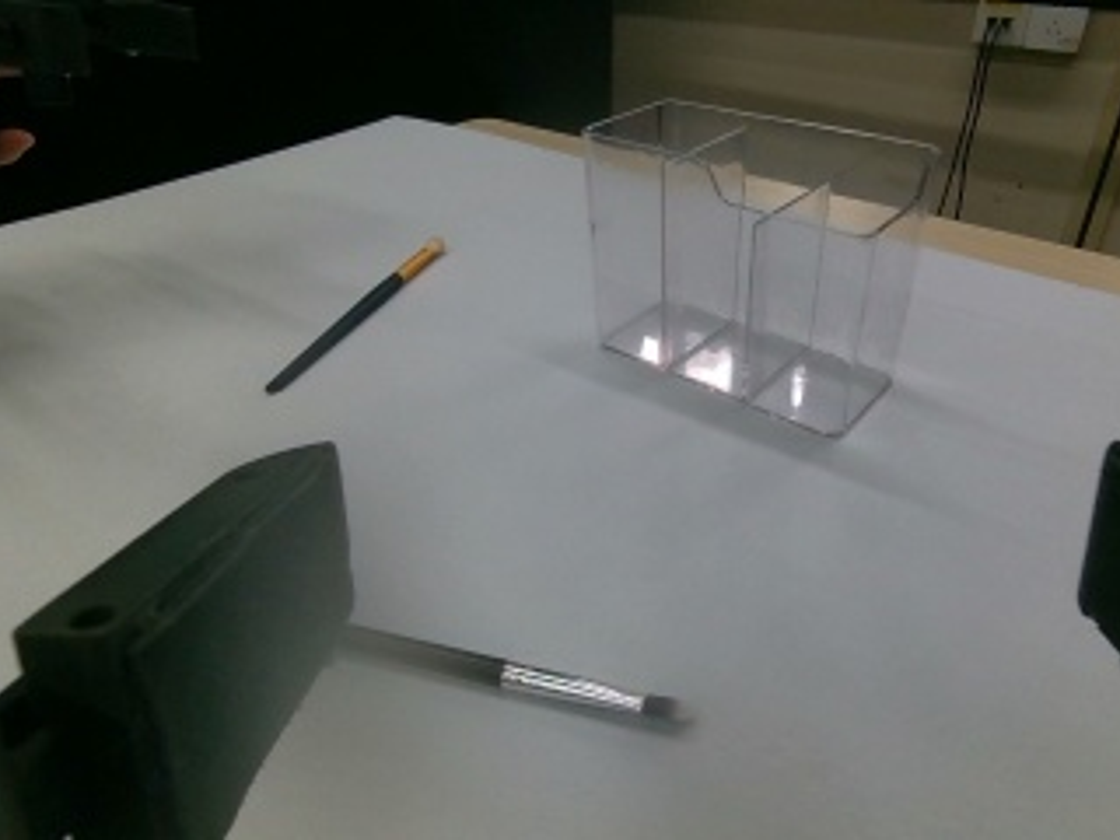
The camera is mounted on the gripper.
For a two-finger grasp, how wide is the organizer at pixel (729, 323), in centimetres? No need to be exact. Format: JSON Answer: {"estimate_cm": 13}
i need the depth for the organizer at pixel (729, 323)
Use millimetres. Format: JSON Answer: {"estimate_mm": 300}
